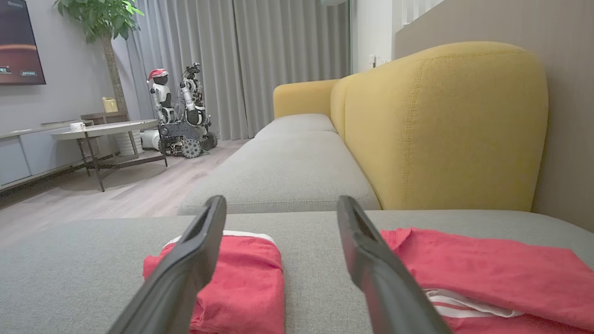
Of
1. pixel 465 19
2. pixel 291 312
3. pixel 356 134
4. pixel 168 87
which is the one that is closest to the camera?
pixel 291 312

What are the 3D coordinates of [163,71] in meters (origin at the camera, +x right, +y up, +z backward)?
(-1.701, 1.222, -3.549)

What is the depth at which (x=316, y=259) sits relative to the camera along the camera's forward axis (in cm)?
37.9

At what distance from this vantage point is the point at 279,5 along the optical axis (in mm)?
3549

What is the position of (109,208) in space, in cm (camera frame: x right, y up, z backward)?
(-117.1, -26.0, -167.0)

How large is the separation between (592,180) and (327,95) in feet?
8.112

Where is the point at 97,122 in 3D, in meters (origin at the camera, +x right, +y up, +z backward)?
(-1.973, 0.445, -2.669)

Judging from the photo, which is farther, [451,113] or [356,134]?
[356,134]

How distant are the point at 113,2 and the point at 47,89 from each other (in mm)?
1130

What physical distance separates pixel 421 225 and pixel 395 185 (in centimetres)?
23.5

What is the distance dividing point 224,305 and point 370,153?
77.2 cm

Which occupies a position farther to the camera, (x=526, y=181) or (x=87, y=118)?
(x=87, y=118)

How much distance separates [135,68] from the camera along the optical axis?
12.405ft

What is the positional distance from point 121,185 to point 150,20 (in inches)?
102.55

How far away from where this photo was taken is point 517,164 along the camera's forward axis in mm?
625

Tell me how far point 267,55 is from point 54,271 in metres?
3.657

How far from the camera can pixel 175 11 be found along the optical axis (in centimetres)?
359.9

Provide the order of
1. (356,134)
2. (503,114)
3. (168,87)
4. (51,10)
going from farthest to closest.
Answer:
(168,87)
(51,10)
(356,134)
(503,114)

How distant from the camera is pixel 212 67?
12.294ft

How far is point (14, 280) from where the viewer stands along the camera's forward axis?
0.373 meters

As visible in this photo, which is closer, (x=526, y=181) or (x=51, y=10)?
(x=526, y=181)

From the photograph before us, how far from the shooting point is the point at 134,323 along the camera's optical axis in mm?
59

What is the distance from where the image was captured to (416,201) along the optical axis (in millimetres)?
672
